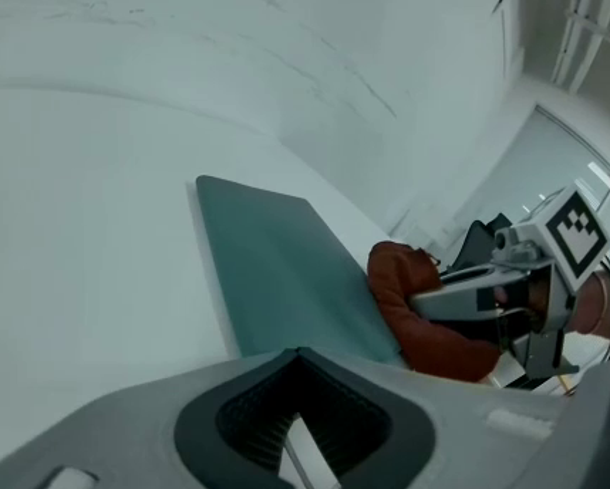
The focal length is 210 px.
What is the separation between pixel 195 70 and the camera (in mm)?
355

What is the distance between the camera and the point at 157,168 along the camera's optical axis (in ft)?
0.653

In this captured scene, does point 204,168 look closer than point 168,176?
No

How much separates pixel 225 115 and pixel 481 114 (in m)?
2.059

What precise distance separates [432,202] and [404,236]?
18.59 inches

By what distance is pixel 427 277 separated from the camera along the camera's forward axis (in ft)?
0.607

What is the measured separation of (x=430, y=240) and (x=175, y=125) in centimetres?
236.6

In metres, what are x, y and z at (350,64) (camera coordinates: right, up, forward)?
(0.143, 0.563, 0.548)

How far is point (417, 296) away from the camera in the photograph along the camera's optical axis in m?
0.177

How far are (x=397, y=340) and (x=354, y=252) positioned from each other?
135mm

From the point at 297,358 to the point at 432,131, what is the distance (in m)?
1.482

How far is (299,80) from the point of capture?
50.9cm

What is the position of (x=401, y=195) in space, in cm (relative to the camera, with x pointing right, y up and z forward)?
(70.8, 36.0, 147.8)

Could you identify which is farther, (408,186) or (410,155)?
(408,186)

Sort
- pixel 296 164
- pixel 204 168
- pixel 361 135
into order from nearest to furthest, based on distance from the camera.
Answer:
pixel 204 168, pixel 296 164, pixel 361 135

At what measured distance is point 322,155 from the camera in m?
0.771

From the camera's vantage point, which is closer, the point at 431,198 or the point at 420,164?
the point at 420,164

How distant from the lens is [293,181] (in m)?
0.380

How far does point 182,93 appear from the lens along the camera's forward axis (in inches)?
14.71

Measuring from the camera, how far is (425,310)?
0.560 feet

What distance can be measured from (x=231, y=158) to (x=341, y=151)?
2.020ft

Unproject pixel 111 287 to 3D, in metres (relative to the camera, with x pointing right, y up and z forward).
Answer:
(-0.108, -0.024, 0.095)

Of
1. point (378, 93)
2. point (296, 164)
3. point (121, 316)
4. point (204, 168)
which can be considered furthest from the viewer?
point (378, 93)
